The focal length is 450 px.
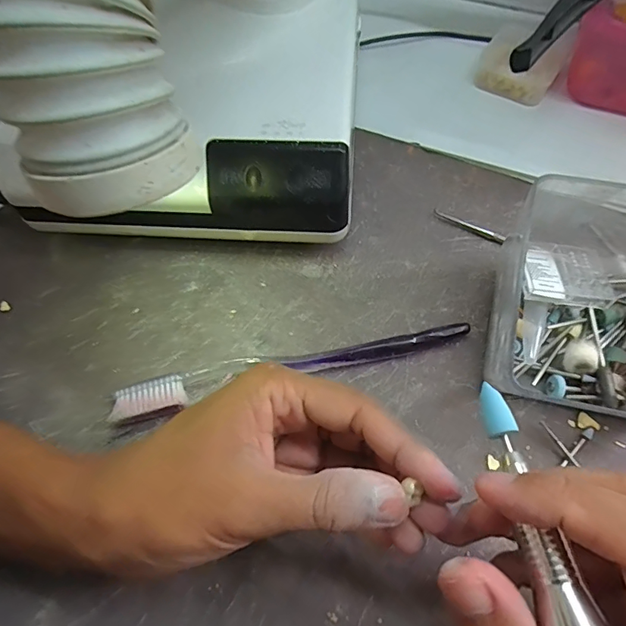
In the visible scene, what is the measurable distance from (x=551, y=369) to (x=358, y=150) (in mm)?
187

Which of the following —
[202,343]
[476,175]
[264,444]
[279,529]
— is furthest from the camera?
[476,175]

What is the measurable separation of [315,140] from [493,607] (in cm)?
20.1

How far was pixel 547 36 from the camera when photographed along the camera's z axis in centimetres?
25.3

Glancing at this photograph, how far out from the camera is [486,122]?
0.325 metres

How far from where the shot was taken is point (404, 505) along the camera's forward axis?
0.153 meters

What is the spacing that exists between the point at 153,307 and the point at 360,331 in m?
0.121

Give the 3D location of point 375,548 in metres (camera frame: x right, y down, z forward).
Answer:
(0.029, 0.107, 0.202)

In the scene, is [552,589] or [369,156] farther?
[369,156]

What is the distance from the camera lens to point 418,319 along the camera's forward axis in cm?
25.1

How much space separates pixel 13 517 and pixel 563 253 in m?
0.270

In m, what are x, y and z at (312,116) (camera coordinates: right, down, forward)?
(0.000, -0.102, 0.231)

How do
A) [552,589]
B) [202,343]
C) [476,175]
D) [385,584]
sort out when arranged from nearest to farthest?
[552,589], [385,584], [202,343], [476,175]

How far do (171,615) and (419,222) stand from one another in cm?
24.4

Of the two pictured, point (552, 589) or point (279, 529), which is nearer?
point (552, 589)

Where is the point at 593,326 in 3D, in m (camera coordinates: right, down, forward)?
(0.140, 0.007, 0.222)

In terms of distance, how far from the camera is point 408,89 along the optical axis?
0.339m

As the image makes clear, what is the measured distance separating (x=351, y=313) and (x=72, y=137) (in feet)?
0.528

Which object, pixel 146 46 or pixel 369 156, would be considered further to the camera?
pixel 369 156

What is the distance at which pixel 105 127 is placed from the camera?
0.449 ft

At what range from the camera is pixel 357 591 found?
0.196 m

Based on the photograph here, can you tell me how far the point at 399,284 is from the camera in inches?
10.27

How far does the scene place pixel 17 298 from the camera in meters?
0.267
